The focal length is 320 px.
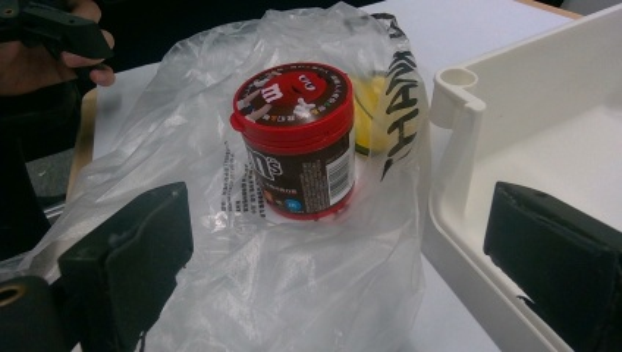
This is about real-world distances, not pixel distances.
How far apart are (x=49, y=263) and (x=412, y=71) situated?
236mm

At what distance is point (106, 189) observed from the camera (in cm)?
16.3

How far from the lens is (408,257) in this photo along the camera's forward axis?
12.9 cm

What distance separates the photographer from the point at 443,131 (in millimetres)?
158

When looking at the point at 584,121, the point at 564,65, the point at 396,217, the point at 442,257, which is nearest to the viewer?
the point at 396,217

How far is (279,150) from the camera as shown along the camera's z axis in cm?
15.8

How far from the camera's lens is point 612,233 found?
6.2 centimetres

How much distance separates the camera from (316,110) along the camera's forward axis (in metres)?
0.153

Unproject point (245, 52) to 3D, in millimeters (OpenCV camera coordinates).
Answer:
(-68, -129, 332)

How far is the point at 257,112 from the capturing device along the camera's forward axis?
158 mm

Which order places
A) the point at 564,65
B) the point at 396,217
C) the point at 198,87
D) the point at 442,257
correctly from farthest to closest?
the point at 198,87
the point at 564,65
the point at 442,257
the point at 396,217

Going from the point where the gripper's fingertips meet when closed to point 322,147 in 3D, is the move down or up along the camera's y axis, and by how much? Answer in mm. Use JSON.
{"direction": "up", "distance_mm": 21}

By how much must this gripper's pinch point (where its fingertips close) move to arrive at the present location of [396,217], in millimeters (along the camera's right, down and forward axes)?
(29, 12, 29)

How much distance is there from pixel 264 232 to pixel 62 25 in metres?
0.157

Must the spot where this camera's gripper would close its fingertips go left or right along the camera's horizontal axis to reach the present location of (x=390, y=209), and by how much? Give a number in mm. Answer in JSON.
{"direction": "right", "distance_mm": 29}

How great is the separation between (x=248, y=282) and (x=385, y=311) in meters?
0.060

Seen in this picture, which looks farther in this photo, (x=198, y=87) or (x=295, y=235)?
(x=198, y=87)

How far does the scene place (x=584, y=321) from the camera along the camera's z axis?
0.209ft

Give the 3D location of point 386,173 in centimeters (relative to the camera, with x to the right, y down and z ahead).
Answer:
(4.3, -0.1, 18.2)

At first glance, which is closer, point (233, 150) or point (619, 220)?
point (619, 220)

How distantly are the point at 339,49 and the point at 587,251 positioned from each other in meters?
0.261

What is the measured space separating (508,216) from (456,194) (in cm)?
8.9

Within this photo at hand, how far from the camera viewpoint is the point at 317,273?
13.7 centimetres

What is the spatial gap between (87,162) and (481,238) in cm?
32.8

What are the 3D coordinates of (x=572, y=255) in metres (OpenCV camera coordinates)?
(0.053, 0.016, 0.064)

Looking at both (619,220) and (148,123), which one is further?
(148,123)

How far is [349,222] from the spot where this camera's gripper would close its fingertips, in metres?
0.079
